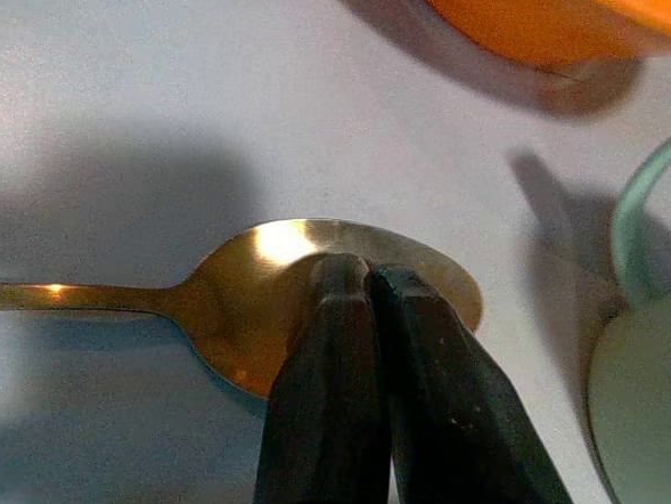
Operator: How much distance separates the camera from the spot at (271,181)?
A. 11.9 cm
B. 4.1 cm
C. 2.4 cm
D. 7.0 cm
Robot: A. 11.9 cm
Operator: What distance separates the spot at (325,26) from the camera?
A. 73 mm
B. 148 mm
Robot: B. 148 mm
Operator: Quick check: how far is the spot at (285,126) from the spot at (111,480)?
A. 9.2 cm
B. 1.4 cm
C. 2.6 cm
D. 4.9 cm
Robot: A. 9.2 cm
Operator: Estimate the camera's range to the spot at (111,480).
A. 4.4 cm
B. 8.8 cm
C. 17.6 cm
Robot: B. 8.8 cm
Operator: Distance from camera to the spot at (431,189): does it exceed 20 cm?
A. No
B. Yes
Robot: A. No
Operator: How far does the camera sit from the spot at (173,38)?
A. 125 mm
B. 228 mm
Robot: A. 125 mm
